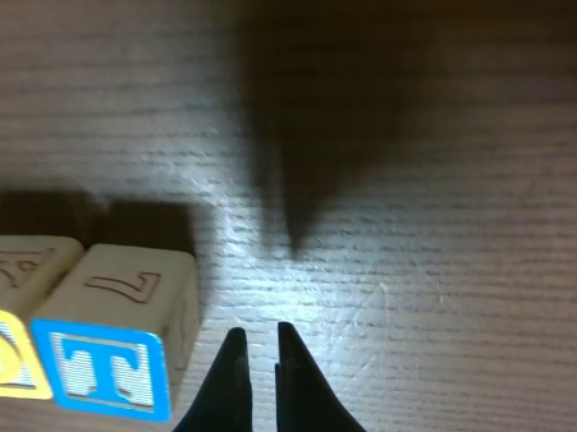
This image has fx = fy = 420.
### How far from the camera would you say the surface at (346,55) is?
around 0.085m

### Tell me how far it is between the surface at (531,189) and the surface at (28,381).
around 0.124m

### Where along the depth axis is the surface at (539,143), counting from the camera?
around 0.092m

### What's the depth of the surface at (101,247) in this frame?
around 0.109m

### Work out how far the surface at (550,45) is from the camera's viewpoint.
around 0.083m

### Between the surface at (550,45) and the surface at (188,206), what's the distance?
around 0.084m

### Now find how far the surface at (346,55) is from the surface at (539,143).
around 0.045m

